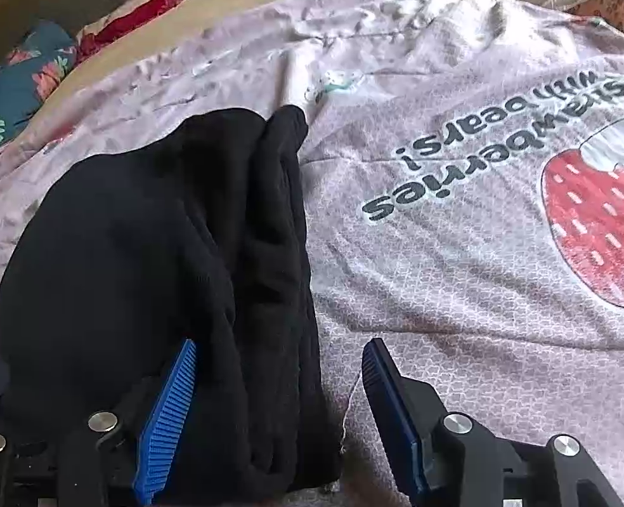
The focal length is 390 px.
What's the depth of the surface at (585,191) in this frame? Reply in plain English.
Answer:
The z-distance from the camera to the surface at (585,191) is 6.4 in.
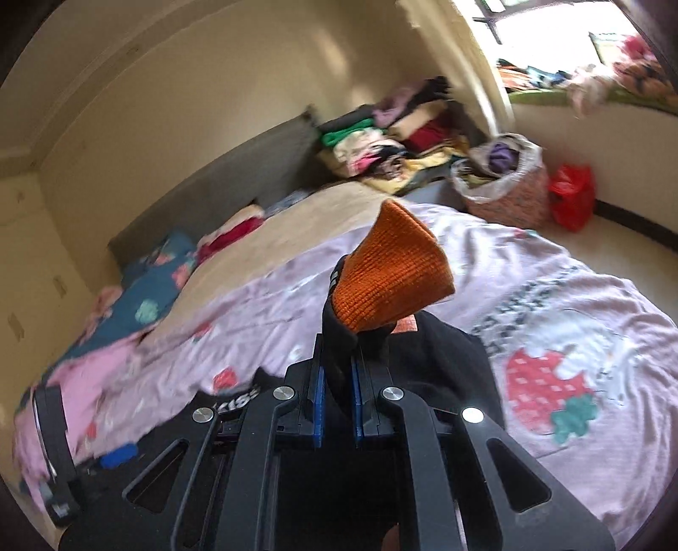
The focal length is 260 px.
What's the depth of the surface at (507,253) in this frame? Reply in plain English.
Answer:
The z-distance from the camera to the surface at (507,253) is 13.5 in.
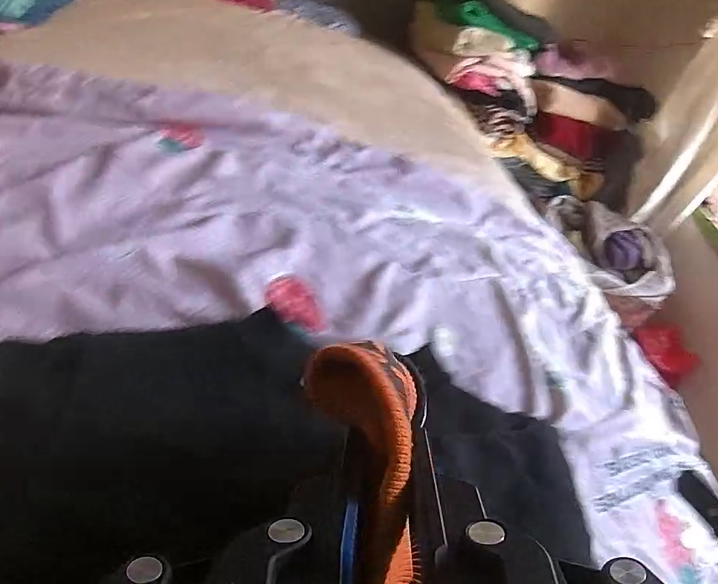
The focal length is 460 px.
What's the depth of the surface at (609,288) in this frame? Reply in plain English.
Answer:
The z-distance from the camera to the surface at (609,288) is 53.8 in.
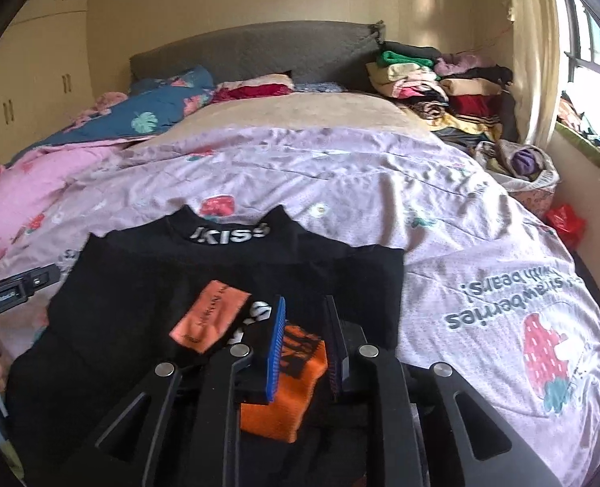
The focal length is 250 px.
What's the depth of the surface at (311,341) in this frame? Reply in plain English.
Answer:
The z-distance from the camera to the surface at (311,341) is 6.5 in.
